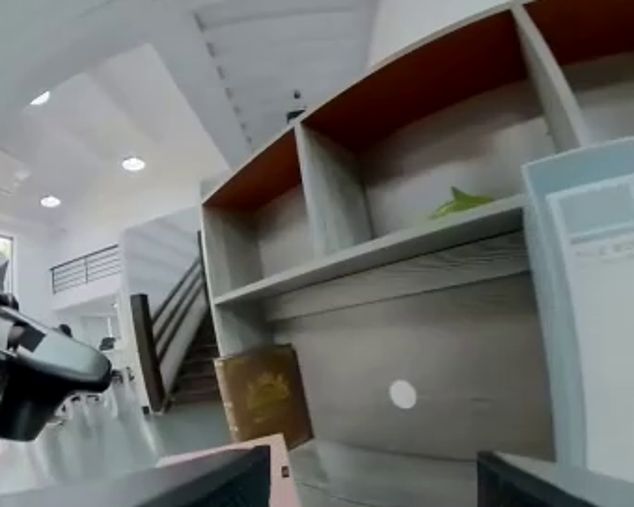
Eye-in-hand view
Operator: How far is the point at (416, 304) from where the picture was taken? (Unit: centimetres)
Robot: 40 centimetres
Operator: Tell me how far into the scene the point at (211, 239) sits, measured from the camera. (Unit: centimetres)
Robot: 60 centimetres
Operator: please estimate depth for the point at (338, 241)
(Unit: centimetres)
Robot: 39 centimetres
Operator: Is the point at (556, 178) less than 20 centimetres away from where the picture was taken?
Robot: yes
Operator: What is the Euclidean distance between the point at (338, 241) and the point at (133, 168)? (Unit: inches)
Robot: 207 inches
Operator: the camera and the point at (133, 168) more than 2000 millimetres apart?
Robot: yes
